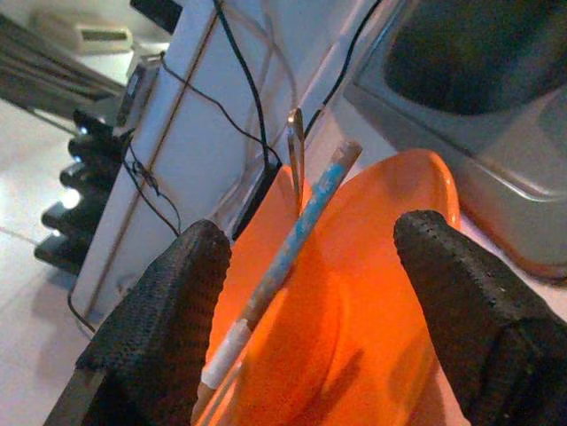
**Question:** how far away is the surface at (x=460, y=367) from the camera in this shot
A: 0.128 metres B: 0.073 metres
**Answer:** B

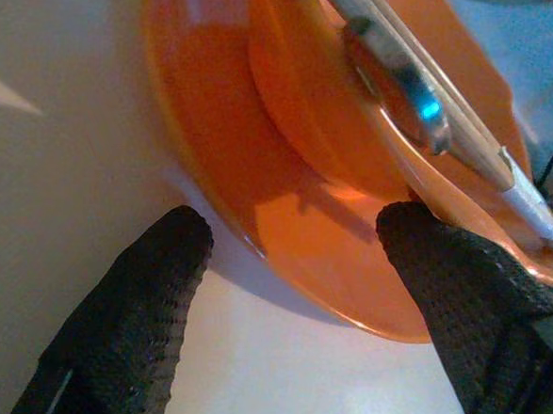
**Question:** how far away is the surface at (x=192, y=13) from the camera in this shot
A: 0.735 metres B: 0.120 metres C: 0.401 metres D: 0.219 metres
**Answer:** B

